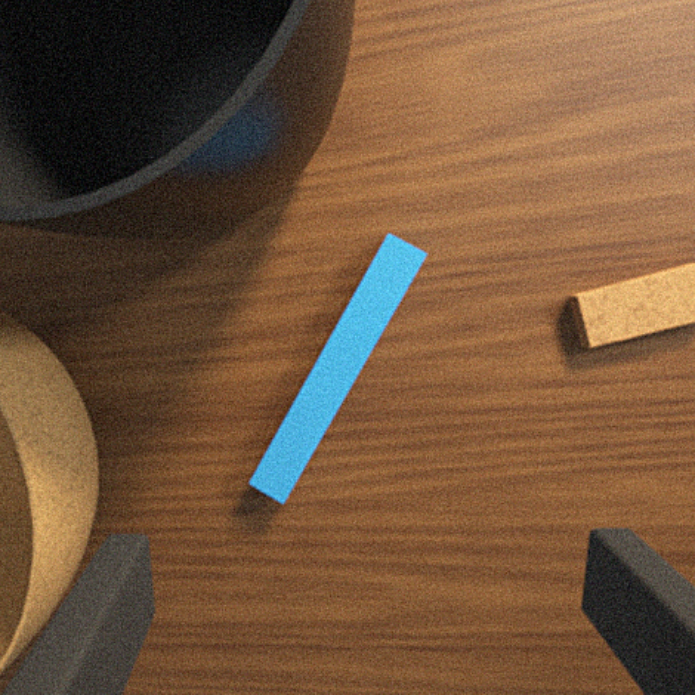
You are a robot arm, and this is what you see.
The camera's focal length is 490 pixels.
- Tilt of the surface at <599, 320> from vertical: 90 deg
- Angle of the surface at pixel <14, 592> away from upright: 34 deg
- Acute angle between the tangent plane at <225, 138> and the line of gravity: 0 deg
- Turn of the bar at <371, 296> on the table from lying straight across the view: 61 deg
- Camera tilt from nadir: 7 deg
